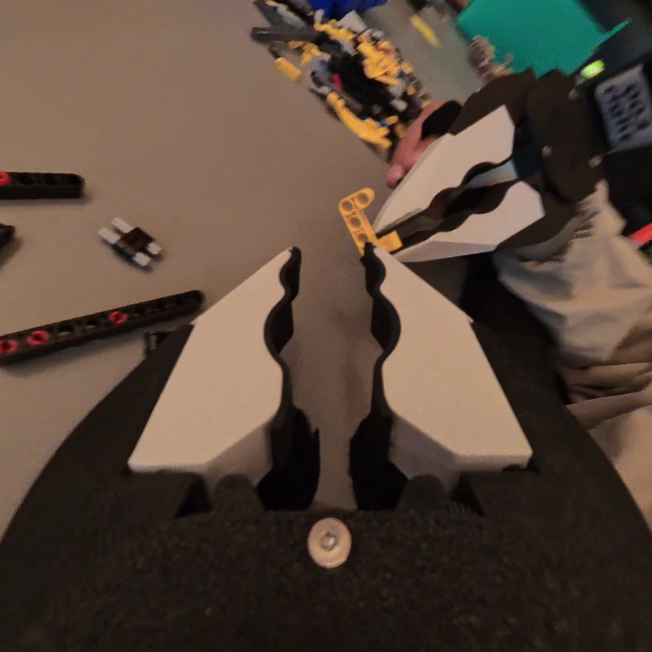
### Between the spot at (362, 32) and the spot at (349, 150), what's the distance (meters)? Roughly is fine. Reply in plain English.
Roughly 0.19 m in a straight line.

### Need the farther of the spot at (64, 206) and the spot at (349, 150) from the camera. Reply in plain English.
The farther one is the spot at (349, 150).

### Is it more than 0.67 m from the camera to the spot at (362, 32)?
no

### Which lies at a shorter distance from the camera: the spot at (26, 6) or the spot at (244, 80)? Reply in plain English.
I'd say the spot at (26, 6).

